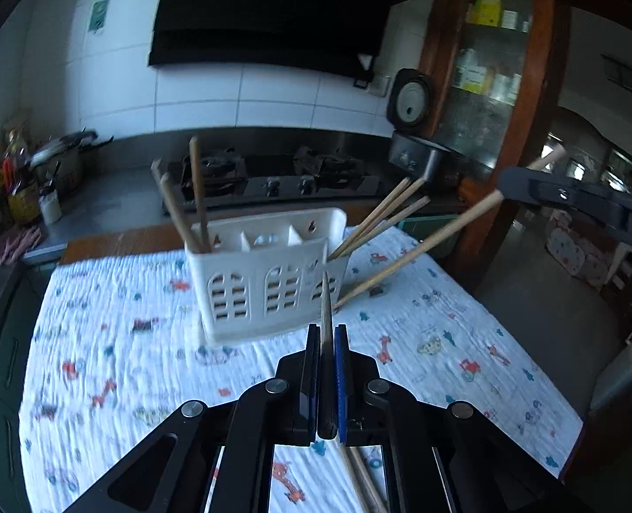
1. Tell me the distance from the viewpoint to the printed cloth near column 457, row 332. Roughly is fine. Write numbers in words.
Thirty-nine centimetres
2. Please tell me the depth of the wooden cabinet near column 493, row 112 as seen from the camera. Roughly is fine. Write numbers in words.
Eighty-eight centimetres
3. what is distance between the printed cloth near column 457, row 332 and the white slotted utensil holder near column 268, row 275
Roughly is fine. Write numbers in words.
Thirty-two centimetres
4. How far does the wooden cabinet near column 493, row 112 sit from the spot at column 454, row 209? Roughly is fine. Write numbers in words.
Fifty-one centimetres
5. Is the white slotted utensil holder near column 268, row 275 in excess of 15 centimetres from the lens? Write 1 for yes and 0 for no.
1
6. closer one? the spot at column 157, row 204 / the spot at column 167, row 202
The spot at column 167, row 202
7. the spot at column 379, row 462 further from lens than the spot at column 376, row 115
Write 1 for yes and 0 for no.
0
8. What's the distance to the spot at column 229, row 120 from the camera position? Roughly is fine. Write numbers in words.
Ninety-five centimetres
